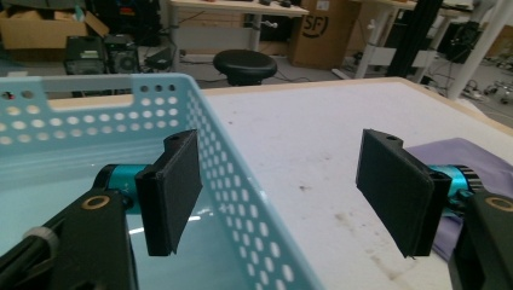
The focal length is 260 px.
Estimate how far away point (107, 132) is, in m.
0.30
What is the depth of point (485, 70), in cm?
346.7
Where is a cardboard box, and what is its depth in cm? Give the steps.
Location: (321, 30)
Edges: (294, 25), (349, 39)
Apparent span = √((349 − 294)² + (39 − 25)²) = 57 px
True span ≈ 56.8 cm
Distance = focal length × true span ÷ apparent span = 260 × 56.8 ÷ 57 = 259.1 cm
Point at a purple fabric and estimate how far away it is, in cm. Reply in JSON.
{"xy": [455, 151], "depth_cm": 39.3}
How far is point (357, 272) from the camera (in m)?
0.23
